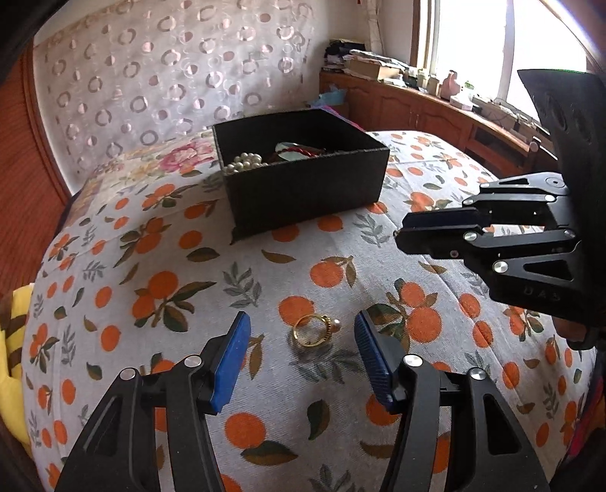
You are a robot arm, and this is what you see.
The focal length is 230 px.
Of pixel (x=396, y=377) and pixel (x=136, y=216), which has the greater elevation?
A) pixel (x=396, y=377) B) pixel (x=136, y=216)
A)
